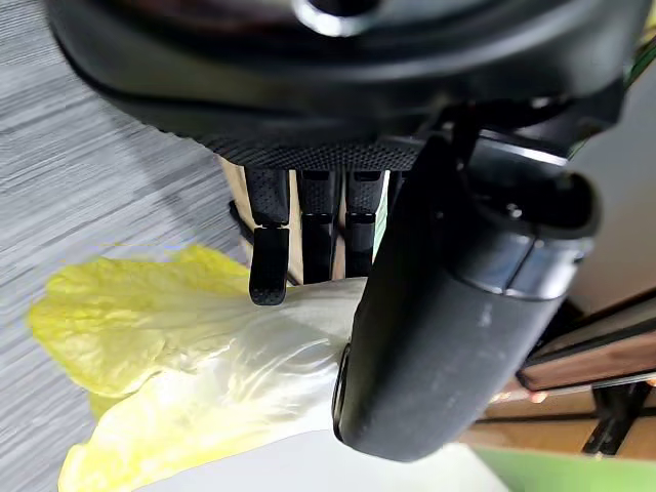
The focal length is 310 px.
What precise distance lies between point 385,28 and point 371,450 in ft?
0.294

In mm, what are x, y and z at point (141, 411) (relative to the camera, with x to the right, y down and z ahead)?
(-86, 64, 132)

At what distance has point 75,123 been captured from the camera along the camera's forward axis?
655mm

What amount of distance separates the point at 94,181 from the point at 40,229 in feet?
0.550

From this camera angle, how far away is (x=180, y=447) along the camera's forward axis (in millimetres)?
137

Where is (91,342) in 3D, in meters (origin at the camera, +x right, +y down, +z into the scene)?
(-0.107, 0.035, 0.132)

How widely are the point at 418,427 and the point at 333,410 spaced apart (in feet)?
0.191

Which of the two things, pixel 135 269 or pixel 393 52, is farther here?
pixel 135 269

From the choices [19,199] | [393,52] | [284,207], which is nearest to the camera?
[393,52]

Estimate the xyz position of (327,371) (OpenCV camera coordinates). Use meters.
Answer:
(-0.007, 0.047, 0.130)

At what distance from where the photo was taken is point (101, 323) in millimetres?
136

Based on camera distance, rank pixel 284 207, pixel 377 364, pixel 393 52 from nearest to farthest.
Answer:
pixel 393 52
pixel 377 364
pixel 284 207

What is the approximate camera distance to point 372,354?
0.066m

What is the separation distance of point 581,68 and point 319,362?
0.396ft

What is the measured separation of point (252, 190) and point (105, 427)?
0.117m

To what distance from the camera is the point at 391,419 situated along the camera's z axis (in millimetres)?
69

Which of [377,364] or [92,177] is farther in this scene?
[92,177]

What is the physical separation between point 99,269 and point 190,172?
88.9cm

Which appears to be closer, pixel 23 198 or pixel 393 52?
pixel 393 52

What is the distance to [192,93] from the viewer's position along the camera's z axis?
0.165ft

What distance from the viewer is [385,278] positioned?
6.1 cm

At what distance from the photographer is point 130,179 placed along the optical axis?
0.817m

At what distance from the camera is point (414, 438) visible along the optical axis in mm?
72
